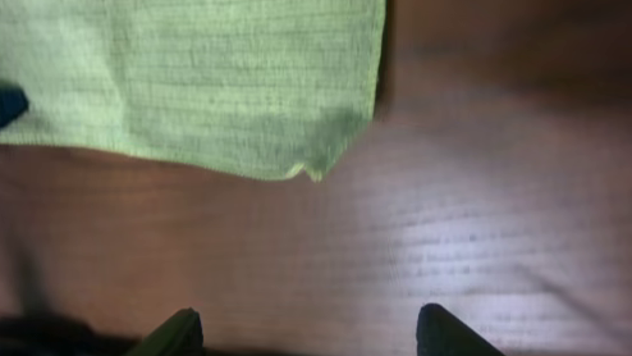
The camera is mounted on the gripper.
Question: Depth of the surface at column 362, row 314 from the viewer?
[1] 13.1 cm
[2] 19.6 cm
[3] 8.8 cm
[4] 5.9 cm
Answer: 2

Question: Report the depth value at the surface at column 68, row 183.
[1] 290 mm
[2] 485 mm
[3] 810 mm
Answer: 1

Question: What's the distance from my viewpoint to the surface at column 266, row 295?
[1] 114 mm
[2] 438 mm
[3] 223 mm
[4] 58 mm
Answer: 3

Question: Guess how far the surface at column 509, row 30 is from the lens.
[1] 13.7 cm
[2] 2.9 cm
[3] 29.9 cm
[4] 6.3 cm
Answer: 1

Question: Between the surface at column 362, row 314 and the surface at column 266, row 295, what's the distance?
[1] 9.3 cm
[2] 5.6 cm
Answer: 2

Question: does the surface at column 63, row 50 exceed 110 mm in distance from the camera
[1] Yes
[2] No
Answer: 1

